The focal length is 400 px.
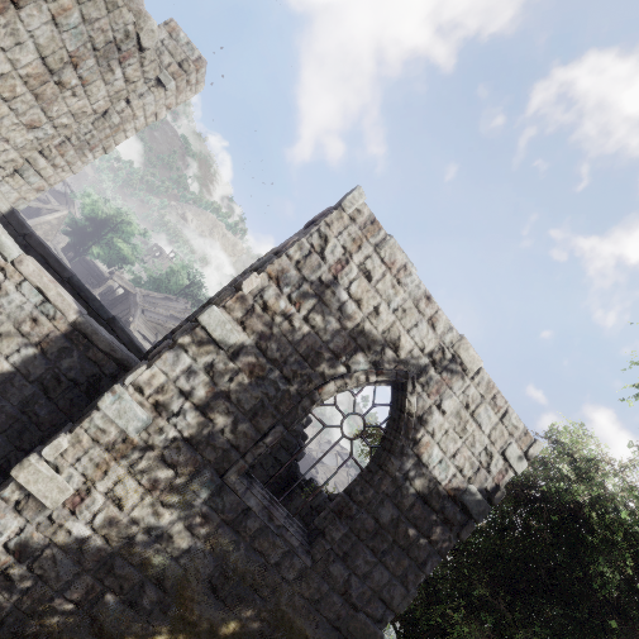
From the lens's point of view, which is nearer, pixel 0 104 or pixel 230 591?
pixel 230 591

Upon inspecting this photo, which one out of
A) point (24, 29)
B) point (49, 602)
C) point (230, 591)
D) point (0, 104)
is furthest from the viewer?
point (0, 104)

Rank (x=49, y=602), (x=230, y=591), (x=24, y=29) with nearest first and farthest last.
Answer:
(x=49, y=602) → (x=230, y=591) → (x=24, y=29)

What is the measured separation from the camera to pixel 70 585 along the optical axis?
5.21m

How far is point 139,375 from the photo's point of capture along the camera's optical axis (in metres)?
5.53

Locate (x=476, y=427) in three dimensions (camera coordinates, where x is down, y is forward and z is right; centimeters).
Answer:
(197, 742, 286)

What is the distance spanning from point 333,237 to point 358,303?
1130 mm

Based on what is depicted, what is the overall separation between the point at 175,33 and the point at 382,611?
44.2 ft

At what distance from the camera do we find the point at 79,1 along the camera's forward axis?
22.1ft

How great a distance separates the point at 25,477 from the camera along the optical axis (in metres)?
4.99

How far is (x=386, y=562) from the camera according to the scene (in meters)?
6.81

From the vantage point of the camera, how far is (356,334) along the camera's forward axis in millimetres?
6620

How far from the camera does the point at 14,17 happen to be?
20.2 feet

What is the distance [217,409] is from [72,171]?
8.43 m

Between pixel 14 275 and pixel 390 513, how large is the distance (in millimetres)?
7149

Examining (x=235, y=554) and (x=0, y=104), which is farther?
(x=0, y=104)

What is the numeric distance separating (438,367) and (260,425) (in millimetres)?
3263

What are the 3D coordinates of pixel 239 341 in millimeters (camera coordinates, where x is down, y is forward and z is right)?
(328, 5984, -1189)

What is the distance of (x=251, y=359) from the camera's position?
6043 millimetres

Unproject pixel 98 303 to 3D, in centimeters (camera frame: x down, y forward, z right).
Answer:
(-37, 929, -516)

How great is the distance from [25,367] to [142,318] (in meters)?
26.0

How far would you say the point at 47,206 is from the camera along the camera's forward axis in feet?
101

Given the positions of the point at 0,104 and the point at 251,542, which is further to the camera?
the point at 0,104
